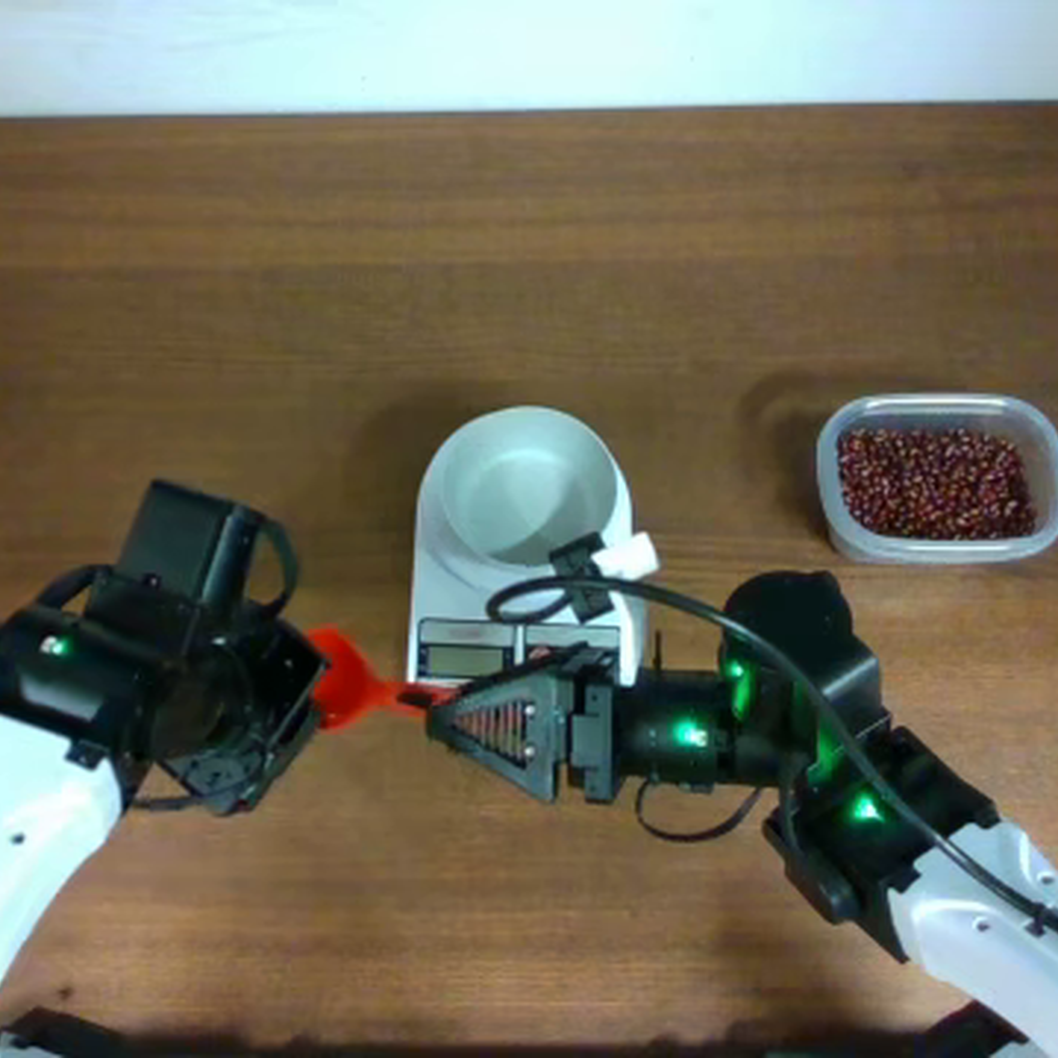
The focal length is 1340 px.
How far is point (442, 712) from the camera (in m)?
0.690
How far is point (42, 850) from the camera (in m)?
0.494
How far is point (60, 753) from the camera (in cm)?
50.9
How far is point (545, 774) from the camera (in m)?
0.659
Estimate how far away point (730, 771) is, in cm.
67.2
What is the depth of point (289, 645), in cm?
69.9
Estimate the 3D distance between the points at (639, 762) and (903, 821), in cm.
13.0
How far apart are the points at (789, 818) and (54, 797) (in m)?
0.333
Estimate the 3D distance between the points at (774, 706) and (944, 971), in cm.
13.1
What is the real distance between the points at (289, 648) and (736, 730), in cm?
23.0
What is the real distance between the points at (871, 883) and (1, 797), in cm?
36.4
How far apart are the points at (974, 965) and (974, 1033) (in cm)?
17.2
